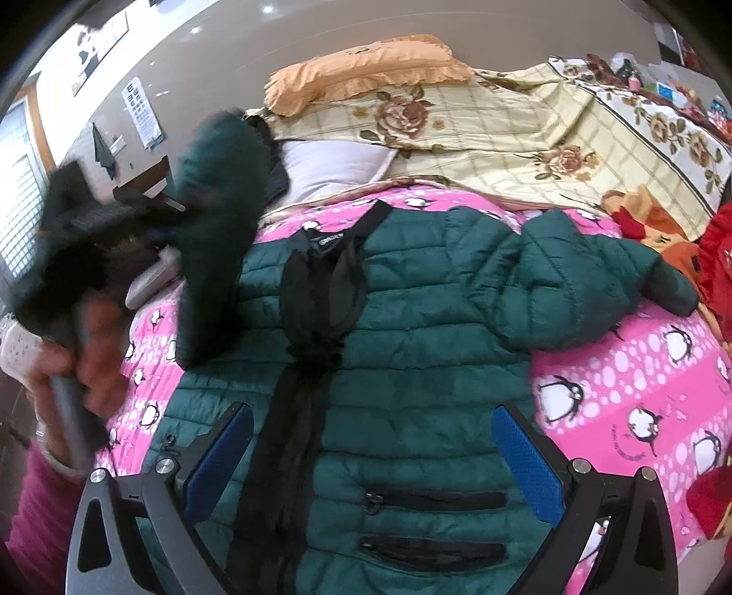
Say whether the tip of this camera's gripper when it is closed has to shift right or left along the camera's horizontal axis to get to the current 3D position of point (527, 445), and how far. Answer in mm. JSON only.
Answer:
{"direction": "right", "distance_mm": 53}

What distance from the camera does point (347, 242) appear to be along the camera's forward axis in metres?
0.375

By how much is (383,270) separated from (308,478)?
0.835 ft

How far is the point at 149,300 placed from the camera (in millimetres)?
706

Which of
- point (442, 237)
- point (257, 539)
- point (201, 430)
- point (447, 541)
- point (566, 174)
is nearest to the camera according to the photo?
point (447, 541)

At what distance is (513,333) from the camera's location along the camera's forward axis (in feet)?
0.819

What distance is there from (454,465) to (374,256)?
10.43 inches

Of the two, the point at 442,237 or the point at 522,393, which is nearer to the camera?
the point at 522,393

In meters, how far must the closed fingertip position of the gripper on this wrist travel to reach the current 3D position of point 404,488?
0.120

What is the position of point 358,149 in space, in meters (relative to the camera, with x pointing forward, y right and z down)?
(0.775, -0.033, -0.560)

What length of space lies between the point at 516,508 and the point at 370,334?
0.779 feet

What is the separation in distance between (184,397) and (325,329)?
8.64 inches

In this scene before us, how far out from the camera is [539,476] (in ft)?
0.223

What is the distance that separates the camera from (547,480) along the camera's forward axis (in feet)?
0.205

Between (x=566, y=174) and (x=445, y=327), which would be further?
(x=566, y=174)

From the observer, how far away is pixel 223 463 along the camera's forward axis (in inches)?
3.19

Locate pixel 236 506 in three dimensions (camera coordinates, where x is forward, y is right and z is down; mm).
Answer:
(199, -122, 166)

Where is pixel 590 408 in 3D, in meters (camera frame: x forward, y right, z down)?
(0.211, 0.223, 0.083)

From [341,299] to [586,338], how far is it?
29.1 centimetres

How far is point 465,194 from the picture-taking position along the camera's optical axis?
17.64 inches

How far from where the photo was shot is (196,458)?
69 mm

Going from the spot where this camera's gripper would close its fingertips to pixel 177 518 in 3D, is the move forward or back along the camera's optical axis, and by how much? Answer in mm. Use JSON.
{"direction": "back", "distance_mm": 85}

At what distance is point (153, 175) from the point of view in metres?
0.918

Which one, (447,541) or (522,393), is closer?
(447,541)

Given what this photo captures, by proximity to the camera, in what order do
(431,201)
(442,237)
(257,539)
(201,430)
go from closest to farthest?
(257,539), (201,430), (442,237), (431,201)

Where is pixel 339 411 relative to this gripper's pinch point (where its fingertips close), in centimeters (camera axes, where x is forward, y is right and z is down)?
(13.6, -2.9, 4.7)

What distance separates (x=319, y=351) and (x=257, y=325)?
0.114 meters
